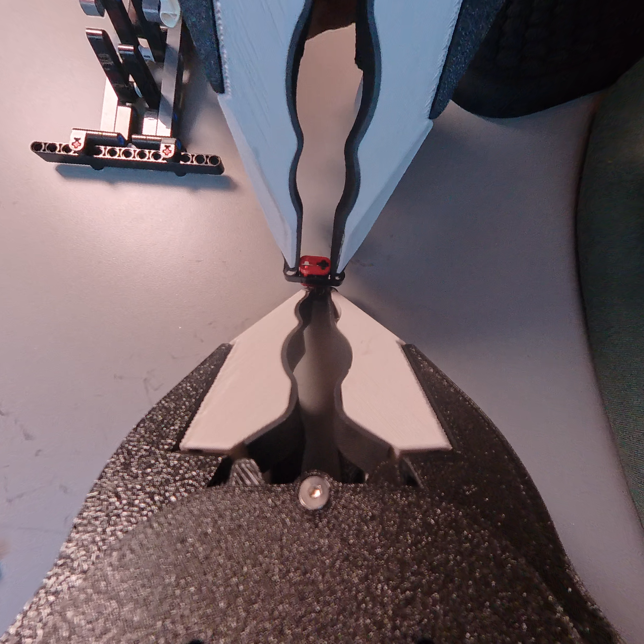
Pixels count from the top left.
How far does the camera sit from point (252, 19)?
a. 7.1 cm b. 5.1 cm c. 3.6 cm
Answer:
a
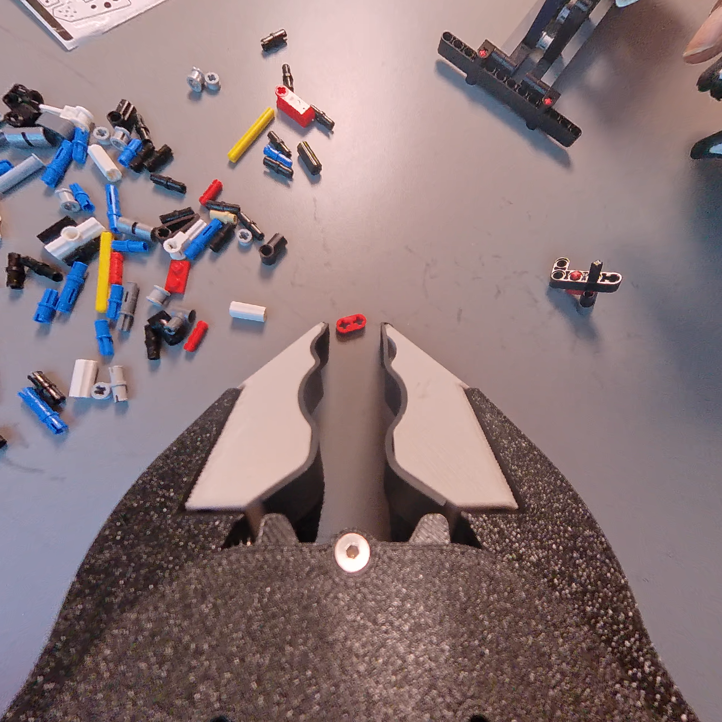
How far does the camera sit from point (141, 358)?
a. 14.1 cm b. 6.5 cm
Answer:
a
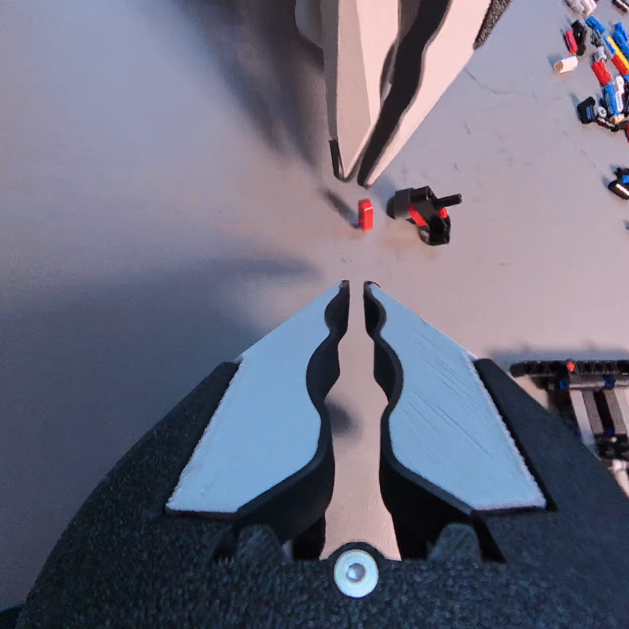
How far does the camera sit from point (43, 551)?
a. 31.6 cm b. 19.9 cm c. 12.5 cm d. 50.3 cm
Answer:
c
